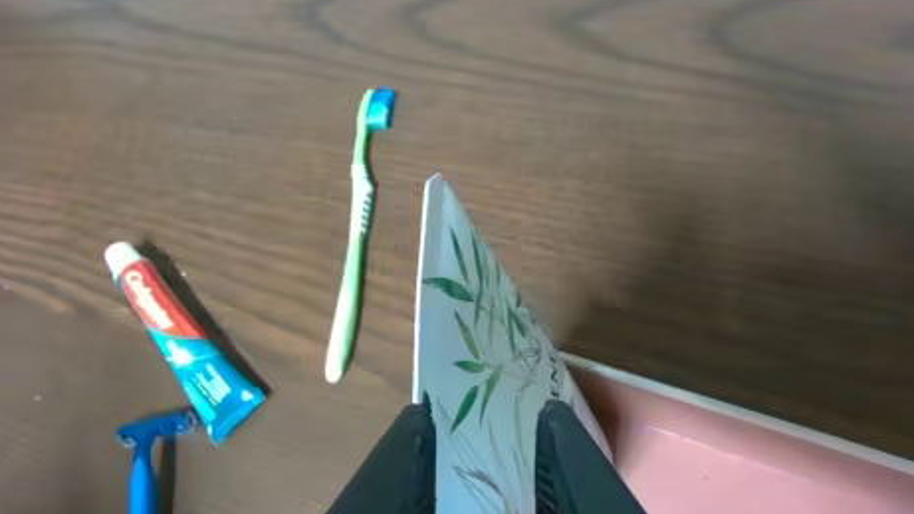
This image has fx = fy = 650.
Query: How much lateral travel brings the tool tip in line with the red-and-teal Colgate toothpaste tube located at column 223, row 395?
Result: left 0.138 m
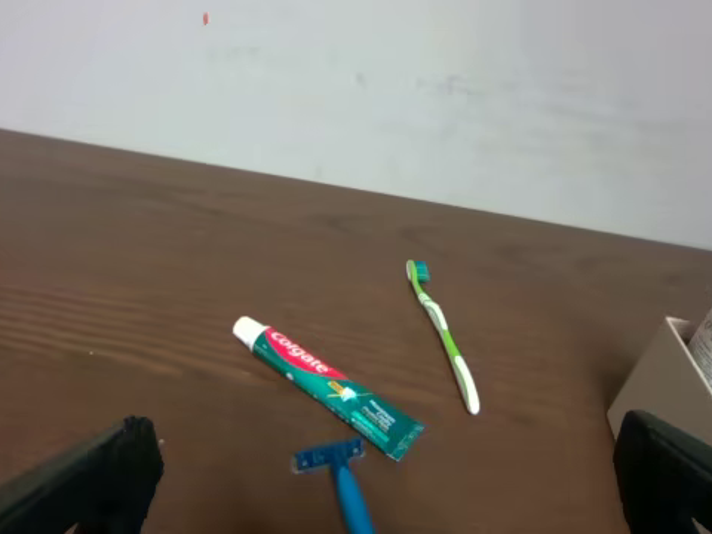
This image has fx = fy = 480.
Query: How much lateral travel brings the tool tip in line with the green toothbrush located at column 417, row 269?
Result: right 0.038 m
